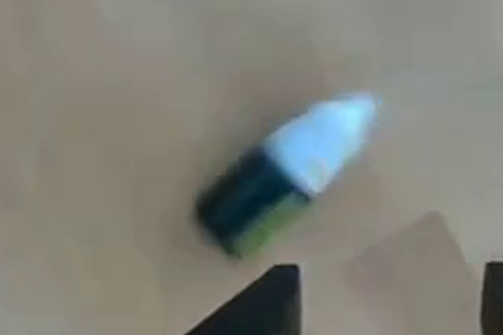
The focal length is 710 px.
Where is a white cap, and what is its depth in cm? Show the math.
Position in the image: (322, 139)
Edges: (306, 112), (353, 158)
Size in pixels = √((353 − 306)² + (158 − 112)²) = 66 px
Real size ≈ 1.6 cm
Depth = focal length × real size ÷ size in pixels = 710 × 1.6 ÷ 66 = 17.2 cm
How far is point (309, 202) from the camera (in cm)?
17.2
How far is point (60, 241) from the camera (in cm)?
17.3
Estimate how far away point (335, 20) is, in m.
0.172
